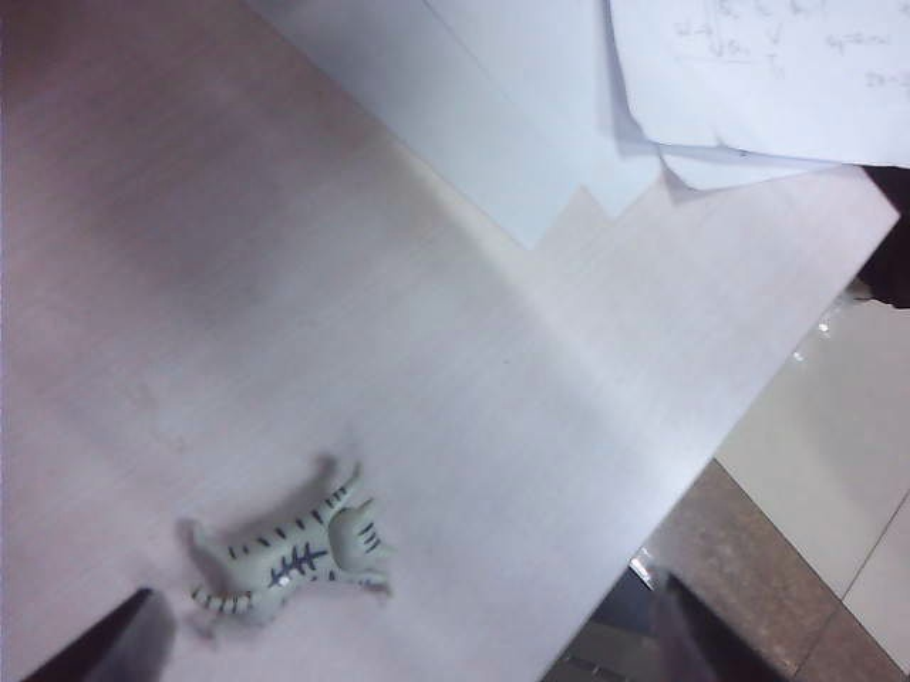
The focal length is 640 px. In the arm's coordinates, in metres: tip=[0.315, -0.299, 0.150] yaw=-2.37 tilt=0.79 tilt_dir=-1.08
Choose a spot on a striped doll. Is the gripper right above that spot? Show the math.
Striped doll: at (292, 554)
Spot straight below the gripper: (338, 551)
Error right in the image: about -0.013 m
Error up in the image: about -0.002 m
Image right, in the arm's axes = (cos(yaw), sin(yaw)) = (cos(-2.37), sin(-2.37)) = (-0.717, -0.697)
Image up, in the arm's axes = (-sin(yaw), cos(yaw)) = (0.697, -0.717)
Move = error right * image right + error up * image up = -0.013 * (-0.717, -0.697) + (-0.002) * (0.697, -0.717) = (0.008, 0.010) m
Goal = tip + move = (0.315, -0.299) + (0.008, 0.010) = (0.323, -0.289) m
Length of the move = sqrt(0.008^2 + 0.010^2) = 0.013 m
Lined up (within 0.02 m)? 0.013 < 0.02, so yes
